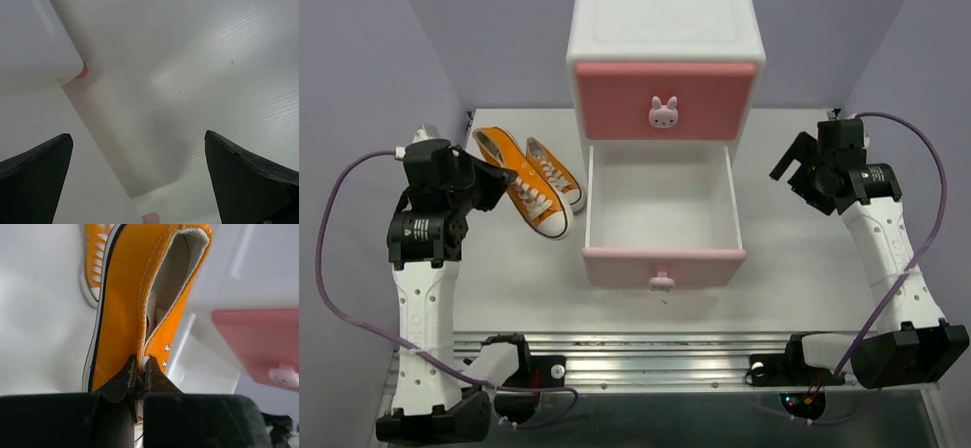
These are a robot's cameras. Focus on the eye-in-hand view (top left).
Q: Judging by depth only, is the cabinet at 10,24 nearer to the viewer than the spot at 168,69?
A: Yes.
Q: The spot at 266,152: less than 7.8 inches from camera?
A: No.
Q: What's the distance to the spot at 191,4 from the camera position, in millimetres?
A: 333
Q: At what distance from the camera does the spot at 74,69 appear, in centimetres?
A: 32
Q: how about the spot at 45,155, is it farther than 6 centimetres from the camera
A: Yes.
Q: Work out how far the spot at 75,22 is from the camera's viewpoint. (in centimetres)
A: 39
